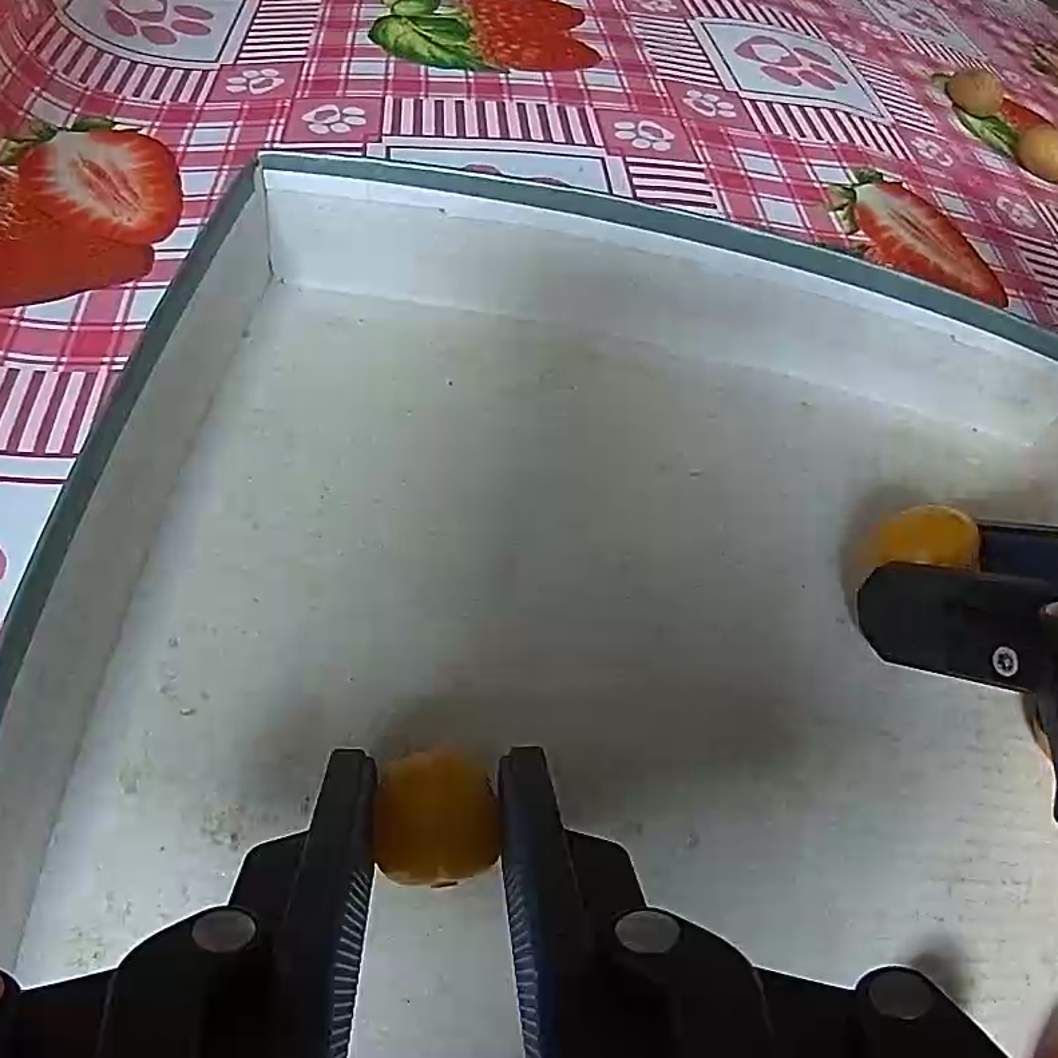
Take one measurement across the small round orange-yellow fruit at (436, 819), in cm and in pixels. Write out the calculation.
Real size ≈ 2.1 cm
Edges: (436, 748), (436, 887)
Size in pixels = 887 − 748 = 139 px
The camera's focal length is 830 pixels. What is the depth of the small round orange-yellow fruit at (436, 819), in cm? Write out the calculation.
Depth = focal length × real size / size in pixels = 830 × 2.1 / 139 = 12.5 cm
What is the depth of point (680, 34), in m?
0.279
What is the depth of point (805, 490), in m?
0.164
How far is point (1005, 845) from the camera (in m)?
0.127
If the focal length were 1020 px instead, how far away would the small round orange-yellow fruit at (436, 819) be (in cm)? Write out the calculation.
Depth = focal length × real size / size in pixels = 1020 × 2.1 / 139 = 15.4 cm
